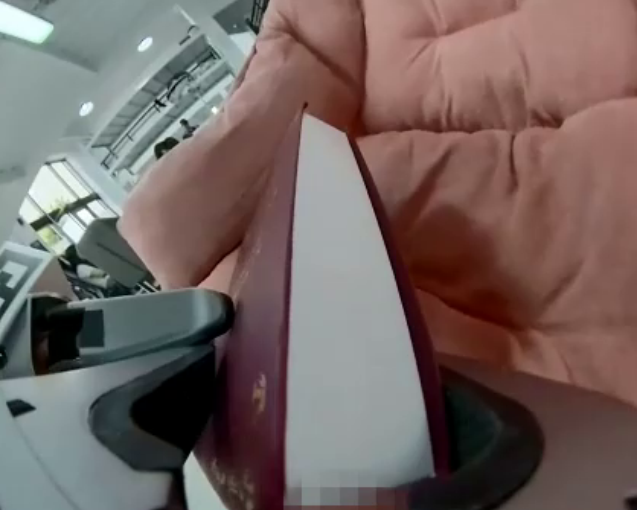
Question: So is the surface at 267,34 further from the camera than 10 centimeters, would you say?
Answer: Yes

Question: I'd like the distance from the camera to the surface at 419,119. (in cm) Tell me briefly.
Answer: Roughly 23.9 centimeters from the viewpoint.

Question: Give me the range from the camera to the surface at 509,293. (in cm) Answer in a sentence.
Answer: That's 14.5 centimeters.

Question: I want to know how far the surface at 305,69 is from the camera. (in cm) Answer in a sentence.
Answer: I'd say 26.5 centimeters.

Question: Please report the distance between the lens and the surface at 209,101. (in cm) Tell me briefly.
Answer: 229.5 centimeters or so.

Question: Which is farther out, the surface at 368,134 or the surface at 157,235? Tell me briefly.
Answer: Farther: the surface at 368,134

